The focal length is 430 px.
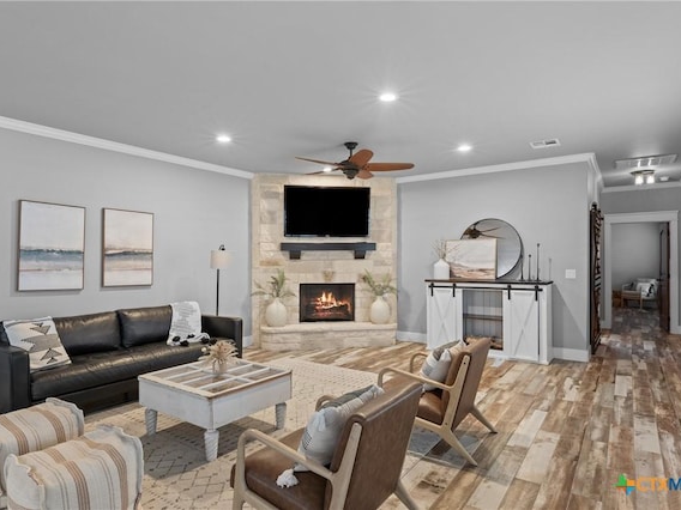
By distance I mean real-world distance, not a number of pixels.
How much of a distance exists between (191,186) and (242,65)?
330 centimetres

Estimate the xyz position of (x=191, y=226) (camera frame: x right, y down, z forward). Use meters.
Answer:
(-2.13, -0.40, 6.05)

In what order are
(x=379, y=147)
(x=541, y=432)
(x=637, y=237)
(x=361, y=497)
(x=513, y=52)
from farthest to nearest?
(x=637, y=237) → (x=379, y=147) → (x=541, y=432) → (x=513, y=52) → (x=361, y=497)

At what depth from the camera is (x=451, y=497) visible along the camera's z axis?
2531 mm

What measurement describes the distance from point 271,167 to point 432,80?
3.54 m

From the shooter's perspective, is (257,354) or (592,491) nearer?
(592,491)

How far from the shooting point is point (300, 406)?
4.08 meters

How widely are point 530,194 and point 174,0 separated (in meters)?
5.39

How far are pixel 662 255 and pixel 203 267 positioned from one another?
32.9 feet

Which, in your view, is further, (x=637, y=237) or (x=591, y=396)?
(x=637, y=237)

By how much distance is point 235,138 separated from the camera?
4.98 m

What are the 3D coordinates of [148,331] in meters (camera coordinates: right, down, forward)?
(-2.19, 0.87, 4.83)

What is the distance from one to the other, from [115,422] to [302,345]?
3232mm

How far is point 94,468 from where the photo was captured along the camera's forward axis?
206 centimetres

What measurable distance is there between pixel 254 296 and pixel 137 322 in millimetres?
2261

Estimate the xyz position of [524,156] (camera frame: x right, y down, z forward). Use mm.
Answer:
(2515, -1354, 5896)

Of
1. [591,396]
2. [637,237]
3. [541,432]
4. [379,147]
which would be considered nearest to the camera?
[541,432]

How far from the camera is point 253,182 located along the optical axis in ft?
22.6

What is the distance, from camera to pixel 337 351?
6438 mm

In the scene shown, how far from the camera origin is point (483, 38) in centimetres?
277

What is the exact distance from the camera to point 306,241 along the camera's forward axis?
6995 mm

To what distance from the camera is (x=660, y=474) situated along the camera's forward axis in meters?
2.83

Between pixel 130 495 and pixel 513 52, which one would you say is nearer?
pixel 130 495
